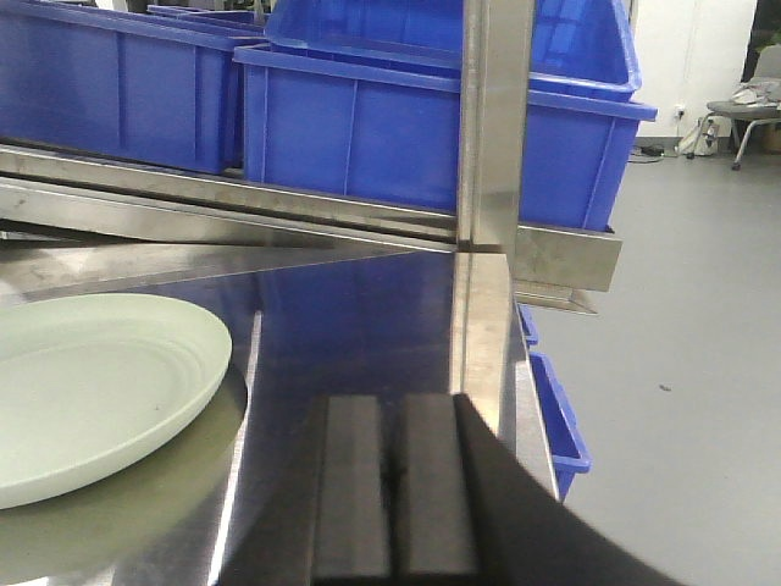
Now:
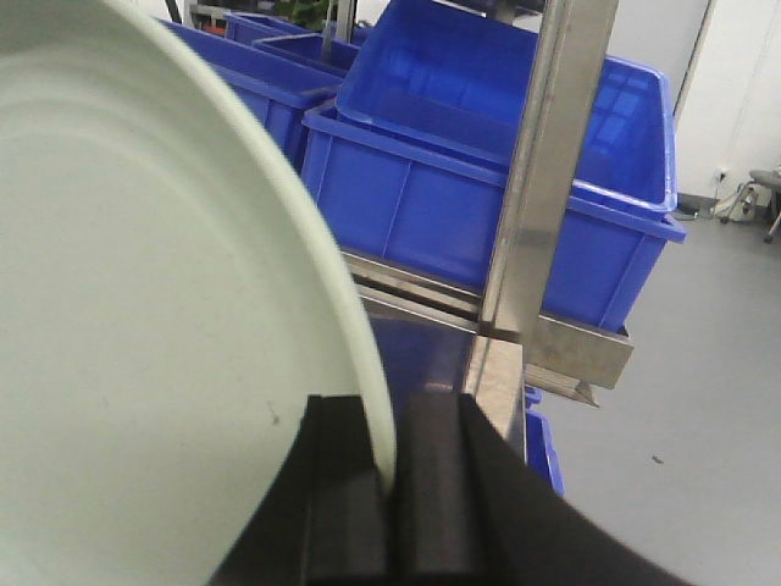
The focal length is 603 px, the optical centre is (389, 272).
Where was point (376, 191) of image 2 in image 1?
[326, 123]
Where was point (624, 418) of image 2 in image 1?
[624, 355]
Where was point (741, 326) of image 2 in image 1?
[724, 251]
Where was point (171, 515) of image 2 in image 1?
out of view
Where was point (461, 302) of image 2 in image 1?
[436, 228]
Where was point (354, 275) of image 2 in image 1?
[318, 218]
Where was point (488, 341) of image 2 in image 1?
[470, 256]
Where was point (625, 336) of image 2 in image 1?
[611, 233]
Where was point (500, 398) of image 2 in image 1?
[490, 302]
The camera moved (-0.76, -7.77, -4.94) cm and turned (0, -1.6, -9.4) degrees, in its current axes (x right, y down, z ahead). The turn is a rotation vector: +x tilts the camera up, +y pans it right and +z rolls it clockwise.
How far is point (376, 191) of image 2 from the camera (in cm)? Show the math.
Match in image 1: (326, 123)
Lens distortion: small
With the camera's turn undone = (326, 123) rotated by (0, 1.6, 9.4) degrees = (368, 116)
Disparity in y = 116 - 191 = -75 px
Pixels from centre = 116 - 272 = -156 px
Depth = (focal length × move down - pixels from centre × move ahead) / disparity = (603 × (-7.77) - (-156) × (-4.94)) / (-75) = (-4685.31 - 770.64) / (-75) = -5455.95 / (-75) = 72.7 cm
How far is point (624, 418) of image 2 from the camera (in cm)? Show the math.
Match in image 1: (624, 355)
Lens distortion: small
With the camera's turn undone = (624, 355) rotated by (0, 1.6, 9.4) degrees = (627, 395)
Disparity in y = 395 - 418 = -23 px
Pixels from centre = 395 - 272 = 123 px
Depth = (focal length × move down - pixels from centre × move ahead) / disparity = (603 × (-7.77) - 123 × (-4.94)) / (-23) = (-4685.31 - (-607.62)) / (-23) = -4077.69 / (-23) = 177.3 cm
